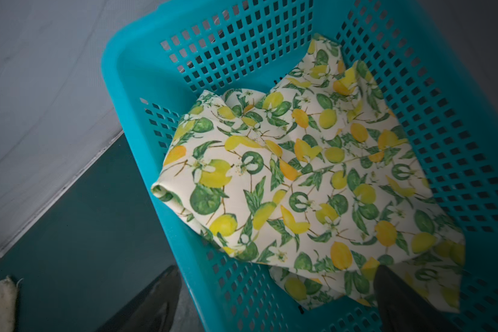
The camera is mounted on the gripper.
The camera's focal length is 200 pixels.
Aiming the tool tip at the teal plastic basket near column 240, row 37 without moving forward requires 0.04 m to the left and 0.11 m up.
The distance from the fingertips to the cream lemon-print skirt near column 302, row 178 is 0.12 m.
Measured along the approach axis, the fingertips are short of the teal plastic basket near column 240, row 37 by 0.19 m.
